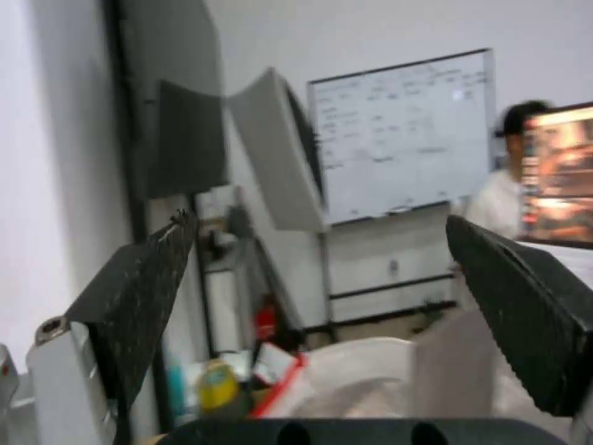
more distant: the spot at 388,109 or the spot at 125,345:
The spot at 388,109
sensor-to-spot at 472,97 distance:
2.68 m
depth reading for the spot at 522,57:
2.72 m
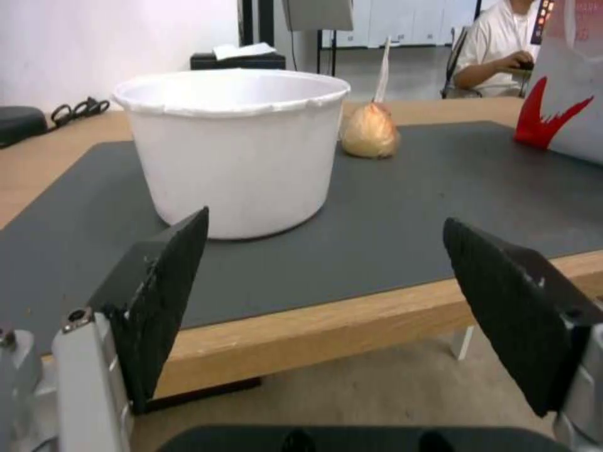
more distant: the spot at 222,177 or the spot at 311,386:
The spot at 311,386
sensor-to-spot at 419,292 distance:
0.25 m
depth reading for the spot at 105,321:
0.08 m
